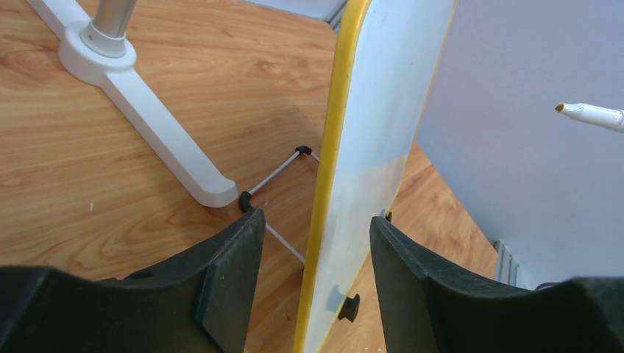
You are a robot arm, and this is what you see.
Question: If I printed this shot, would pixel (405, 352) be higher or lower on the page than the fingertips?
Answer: Lower.

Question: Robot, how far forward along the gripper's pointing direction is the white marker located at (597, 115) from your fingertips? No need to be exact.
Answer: 0.04 metres.

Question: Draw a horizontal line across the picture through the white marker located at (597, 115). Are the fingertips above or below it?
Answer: Below.

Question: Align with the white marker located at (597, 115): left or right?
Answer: Right.

